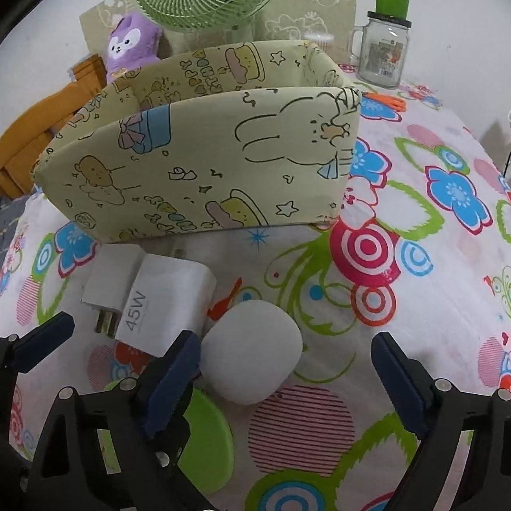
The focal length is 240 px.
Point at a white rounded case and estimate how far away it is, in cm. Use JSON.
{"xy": [252, 349], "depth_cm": 11.4}
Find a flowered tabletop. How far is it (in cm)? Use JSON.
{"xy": [464, 283], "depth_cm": 14.3}
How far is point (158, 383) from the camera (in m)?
0.067
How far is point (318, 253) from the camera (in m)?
0.156
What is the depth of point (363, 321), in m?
0.135
